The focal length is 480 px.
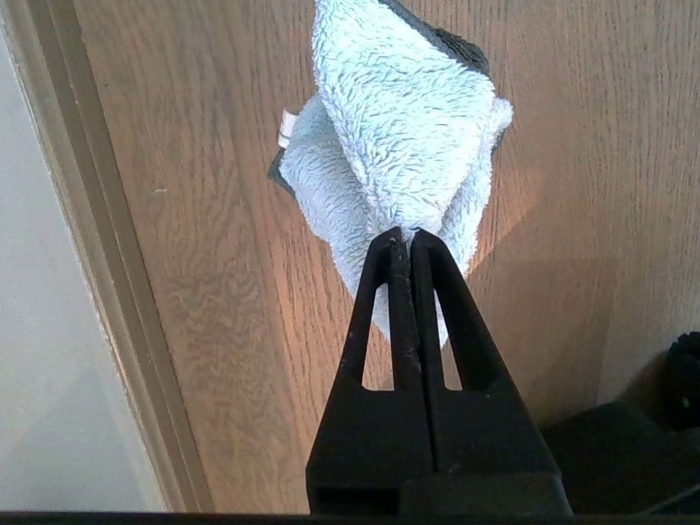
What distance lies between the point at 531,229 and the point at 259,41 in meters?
0.305

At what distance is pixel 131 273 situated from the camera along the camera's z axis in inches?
18.92

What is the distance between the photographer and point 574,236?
1.523ft

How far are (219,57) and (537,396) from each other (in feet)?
1.592

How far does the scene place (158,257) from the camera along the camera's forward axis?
494 millimetres

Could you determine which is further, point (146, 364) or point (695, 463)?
point (146, 364)

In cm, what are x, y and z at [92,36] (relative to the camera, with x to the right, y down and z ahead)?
(-21.3, -18.7, 39.9)

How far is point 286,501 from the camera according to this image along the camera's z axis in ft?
2.103

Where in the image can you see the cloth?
(402,146)

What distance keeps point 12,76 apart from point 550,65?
418 millimetres

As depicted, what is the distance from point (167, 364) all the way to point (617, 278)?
0.500m

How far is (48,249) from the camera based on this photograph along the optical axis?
382 millimetres

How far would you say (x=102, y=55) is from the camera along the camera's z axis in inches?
15.96

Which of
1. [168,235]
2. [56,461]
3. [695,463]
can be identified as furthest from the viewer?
[168,235]

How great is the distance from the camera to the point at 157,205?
1.536ft

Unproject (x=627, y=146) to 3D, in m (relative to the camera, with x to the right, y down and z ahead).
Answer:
(0.257, -0.108, 0.430)

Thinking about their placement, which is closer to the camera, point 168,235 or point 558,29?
point 558,29

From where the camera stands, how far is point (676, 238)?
0.460 metres
